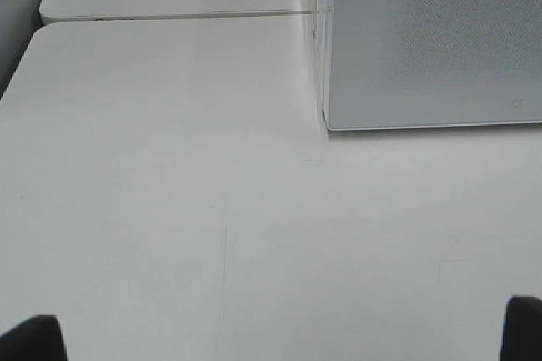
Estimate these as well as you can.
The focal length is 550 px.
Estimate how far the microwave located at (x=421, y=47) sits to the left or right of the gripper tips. Right: 0.119m.
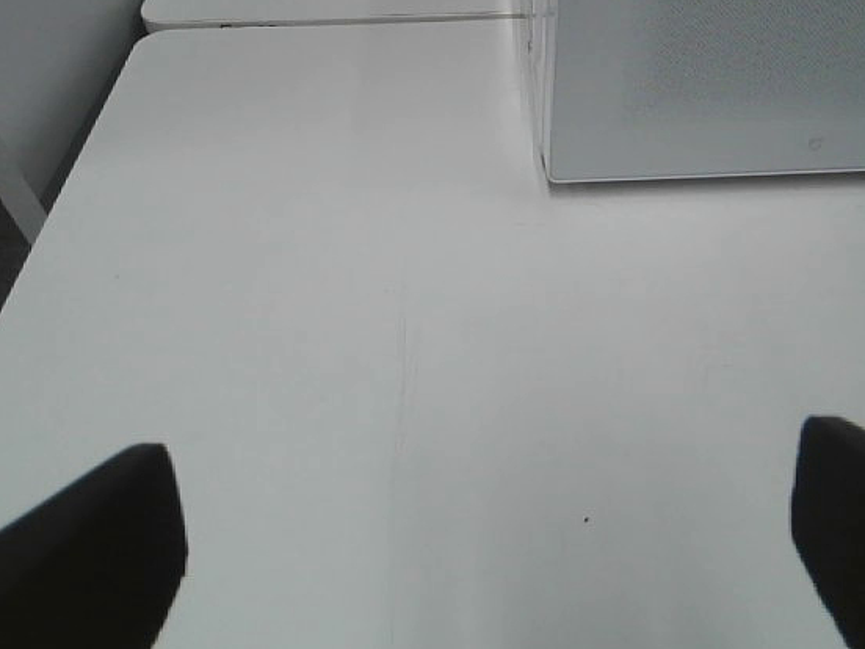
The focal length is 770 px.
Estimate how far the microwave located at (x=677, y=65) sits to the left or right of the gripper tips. Right: 0.117m.
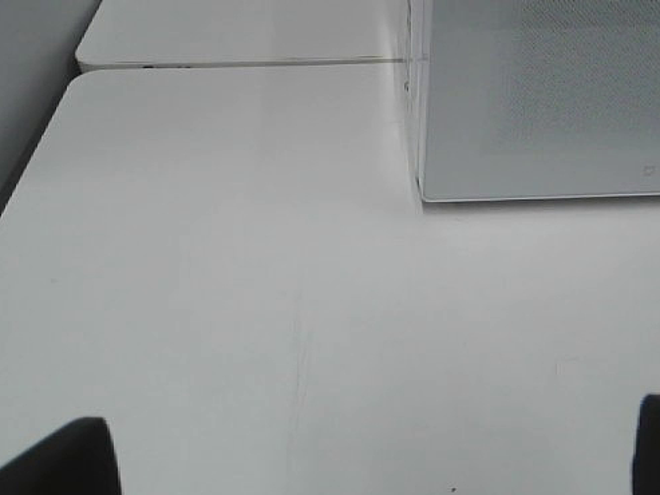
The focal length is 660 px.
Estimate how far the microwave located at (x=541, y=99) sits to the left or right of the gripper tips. Right: 0.118m.
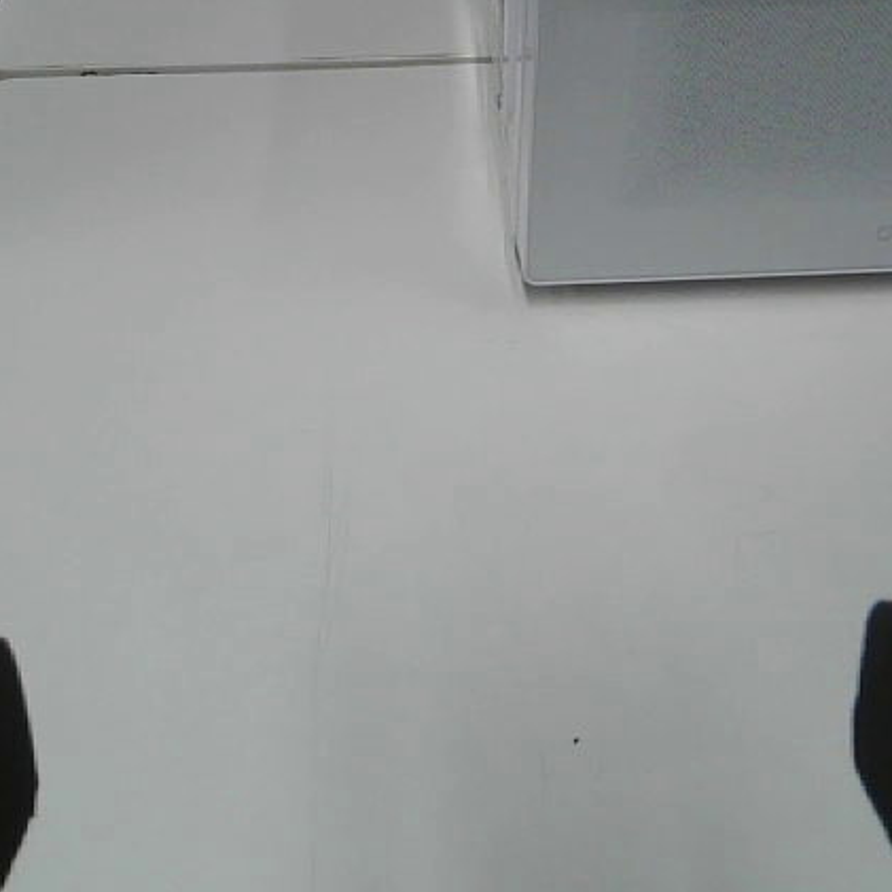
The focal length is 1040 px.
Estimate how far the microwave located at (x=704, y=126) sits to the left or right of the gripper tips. Right: 0.118m.
